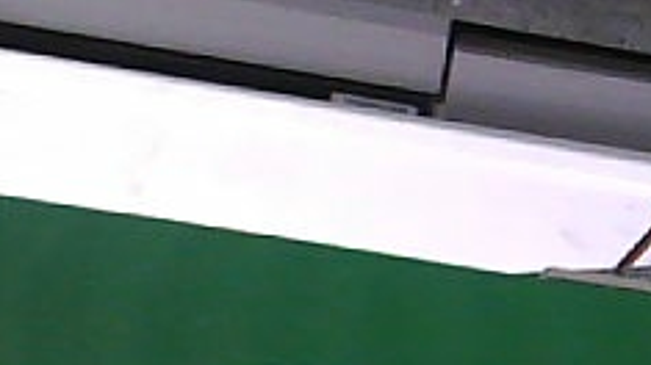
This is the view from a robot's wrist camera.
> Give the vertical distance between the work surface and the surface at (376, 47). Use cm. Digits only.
2.5
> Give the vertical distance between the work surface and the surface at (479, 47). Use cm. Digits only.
3.3
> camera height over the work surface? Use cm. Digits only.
32.8
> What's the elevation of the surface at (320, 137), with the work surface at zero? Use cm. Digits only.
0.0
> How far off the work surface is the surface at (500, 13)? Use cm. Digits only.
6.0
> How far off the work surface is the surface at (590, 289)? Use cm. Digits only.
6.7
